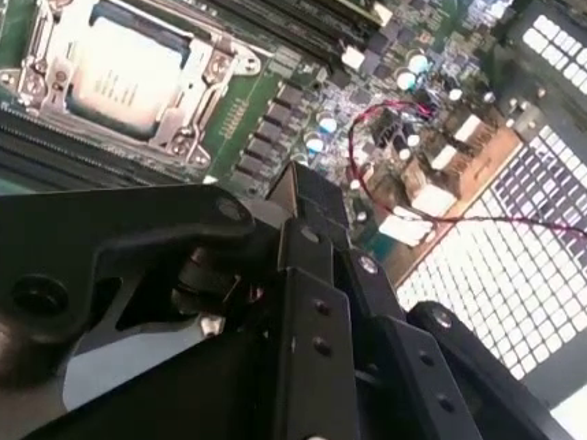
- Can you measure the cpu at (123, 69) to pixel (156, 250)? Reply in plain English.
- Close to 0.164 metres.
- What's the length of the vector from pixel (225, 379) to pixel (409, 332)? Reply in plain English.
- Roughly 0.035 metres in a straight line.
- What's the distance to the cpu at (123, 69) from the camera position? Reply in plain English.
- About 0.232 metres.
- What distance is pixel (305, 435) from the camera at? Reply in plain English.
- I'd say 0.064 metres.
